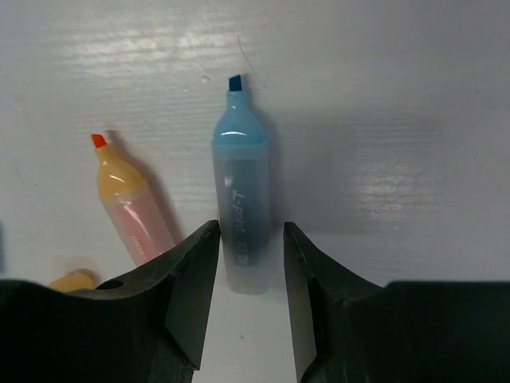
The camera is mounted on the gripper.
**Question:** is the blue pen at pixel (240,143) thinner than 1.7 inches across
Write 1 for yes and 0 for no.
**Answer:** 1

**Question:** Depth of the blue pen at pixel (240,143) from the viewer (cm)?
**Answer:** 12.7 centimeters

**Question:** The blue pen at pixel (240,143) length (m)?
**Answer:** 0.085 meters

